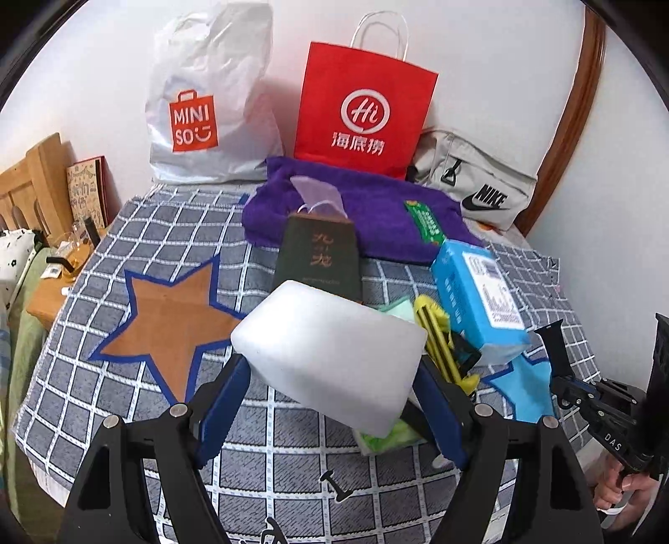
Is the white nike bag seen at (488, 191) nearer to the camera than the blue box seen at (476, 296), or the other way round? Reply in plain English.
The blue box sits closer.
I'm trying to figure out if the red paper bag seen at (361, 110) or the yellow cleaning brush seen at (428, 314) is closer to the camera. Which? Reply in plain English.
The yellow cleaning brush is closest.
